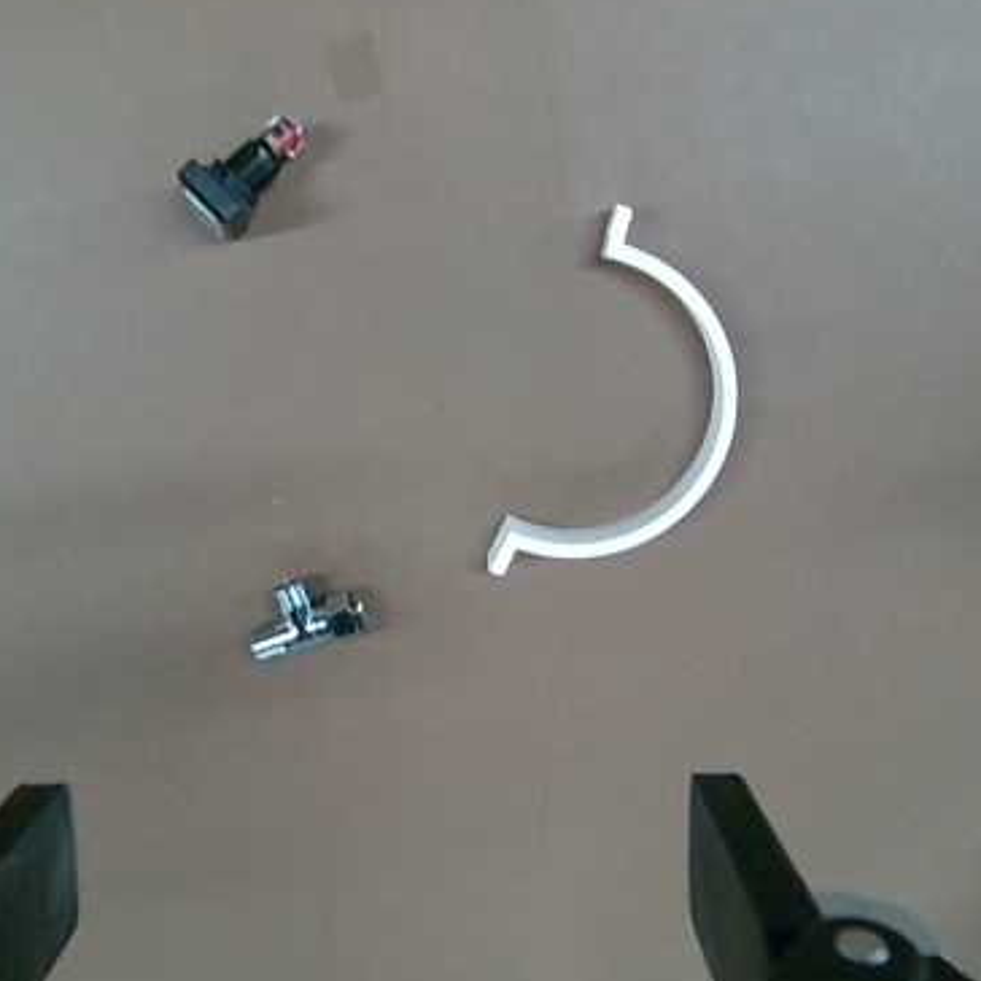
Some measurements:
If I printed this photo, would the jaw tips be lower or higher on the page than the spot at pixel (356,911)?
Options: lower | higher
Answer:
higher
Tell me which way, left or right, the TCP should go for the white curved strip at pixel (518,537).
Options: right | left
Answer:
right
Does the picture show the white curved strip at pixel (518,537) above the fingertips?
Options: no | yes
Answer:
yes
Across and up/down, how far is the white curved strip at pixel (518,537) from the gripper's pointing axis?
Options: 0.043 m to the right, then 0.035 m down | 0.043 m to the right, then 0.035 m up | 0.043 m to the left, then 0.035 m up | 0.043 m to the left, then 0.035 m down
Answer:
0.043 m to the right, then 0.035 m down
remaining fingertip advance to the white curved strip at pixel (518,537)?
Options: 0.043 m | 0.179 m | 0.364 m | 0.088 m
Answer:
0.364 m
